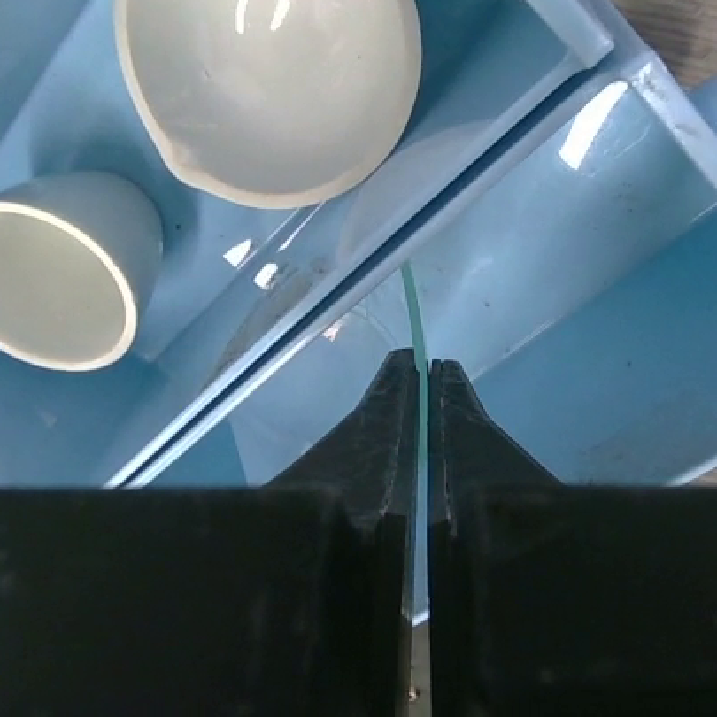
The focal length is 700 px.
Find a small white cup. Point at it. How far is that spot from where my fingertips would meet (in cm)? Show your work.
Where the fingertips would meet: at (423, 375), depth ≈ 14.9 cm
Small white cup: at (46, 264), depth ≈ 16.6 cm
Ahead = object depth - fingertip depth = 16.6 - 14.9 = 1.7 cm
Right of the fingertips ≈ -9.1 cm
Down from the fingertips ≈ -2.4 cm
Distance = √(ahead² + right² + down²) = √(1.7² + (-9.1)² + (-2.4)²) = 9.6 cm
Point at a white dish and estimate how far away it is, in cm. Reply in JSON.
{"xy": [269, 43], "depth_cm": 13.8}
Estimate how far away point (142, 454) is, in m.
0.137
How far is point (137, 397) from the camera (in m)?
0.201
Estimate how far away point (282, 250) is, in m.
0.186
